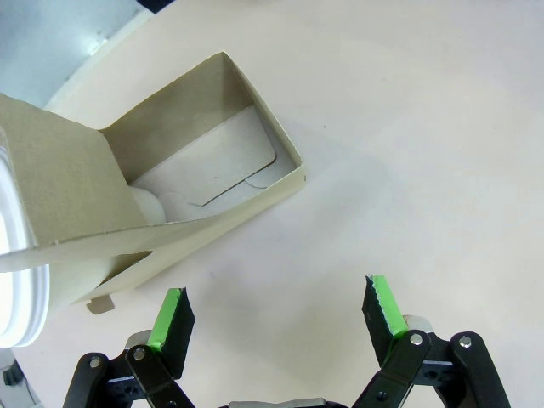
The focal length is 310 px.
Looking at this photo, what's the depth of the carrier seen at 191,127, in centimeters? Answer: roughly 23.4 cm
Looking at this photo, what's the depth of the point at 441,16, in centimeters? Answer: roughly 23.2 cm
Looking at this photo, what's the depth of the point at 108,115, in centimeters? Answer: roughly 27.2 cm
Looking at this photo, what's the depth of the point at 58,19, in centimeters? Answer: roughly 123.2 cm
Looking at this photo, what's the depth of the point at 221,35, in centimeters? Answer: roughly 26.1 cm
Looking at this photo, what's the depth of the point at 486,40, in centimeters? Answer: roughly 22.4 cm
